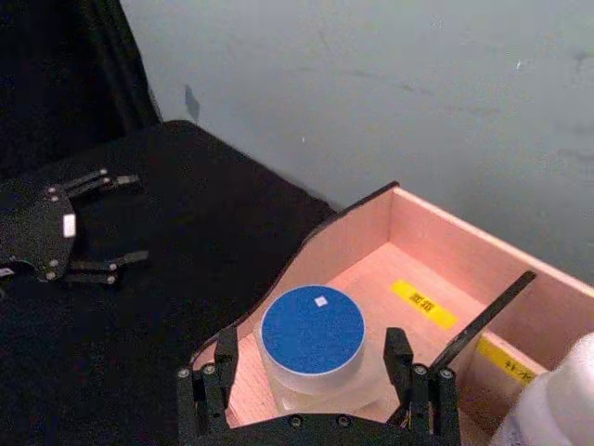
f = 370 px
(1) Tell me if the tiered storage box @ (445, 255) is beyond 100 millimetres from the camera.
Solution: Yes
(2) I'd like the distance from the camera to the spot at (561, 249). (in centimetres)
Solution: 27.7
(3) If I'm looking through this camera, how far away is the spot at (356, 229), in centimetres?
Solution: 27.0
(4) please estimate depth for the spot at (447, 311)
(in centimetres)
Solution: 25.0
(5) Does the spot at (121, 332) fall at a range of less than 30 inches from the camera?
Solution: Yes
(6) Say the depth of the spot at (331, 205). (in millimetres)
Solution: 500
